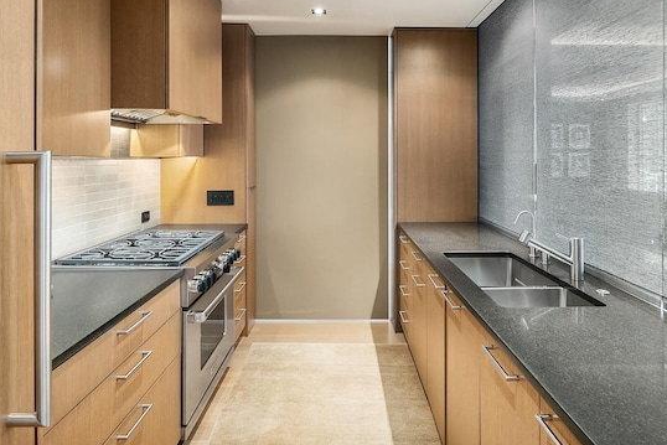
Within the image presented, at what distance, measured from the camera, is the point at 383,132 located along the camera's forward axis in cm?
491

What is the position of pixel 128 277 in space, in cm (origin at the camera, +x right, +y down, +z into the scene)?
(-86, 23, 242)

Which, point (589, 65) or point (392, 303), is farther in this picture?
point (392, 303)

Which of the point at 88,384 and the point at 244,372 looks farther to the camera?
the point at 244,372

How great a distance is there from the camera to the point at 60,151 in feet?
6.87

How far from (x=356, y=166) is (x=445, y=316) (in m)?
2.61

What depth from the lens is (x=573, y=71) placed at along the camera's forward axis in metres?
2.61

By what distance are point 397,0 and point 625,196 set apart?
220 centimetres

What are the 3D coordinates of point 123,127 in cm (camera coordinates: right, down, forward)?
(-124, -57, 342)

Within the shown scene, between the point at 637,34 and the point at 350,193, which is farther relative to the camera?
the point at 350,193

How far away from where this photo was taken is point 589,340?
1.51 m

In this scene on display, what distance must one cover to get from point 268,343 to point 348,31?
8.44 ft

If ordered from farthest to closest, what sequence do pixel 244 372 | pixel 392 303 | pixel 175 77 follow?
pixel 392 303
pixel 244 372
pixel 175 77

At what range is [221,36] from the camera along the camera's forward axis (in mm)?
3985

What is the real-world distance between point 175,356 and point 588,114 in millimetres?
2131

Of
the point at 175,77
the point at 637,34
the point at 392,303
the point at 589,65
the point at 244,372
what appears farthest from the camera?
the point at 392,303

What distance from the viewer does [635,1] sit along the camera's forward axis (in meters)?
2.03

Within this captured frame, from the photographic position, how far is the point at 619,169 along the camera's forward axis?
7.15 feet

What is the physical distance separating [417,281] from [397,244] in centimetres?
117

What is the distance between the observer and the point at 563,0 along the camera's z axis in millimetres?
2718

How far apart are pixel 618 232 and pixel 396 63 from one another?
2698 millimetres

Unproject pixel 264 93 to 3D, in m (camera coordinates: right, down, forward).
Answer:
(-0.58, -1.10, 4.86)

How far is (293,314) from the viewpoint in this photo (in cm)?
501
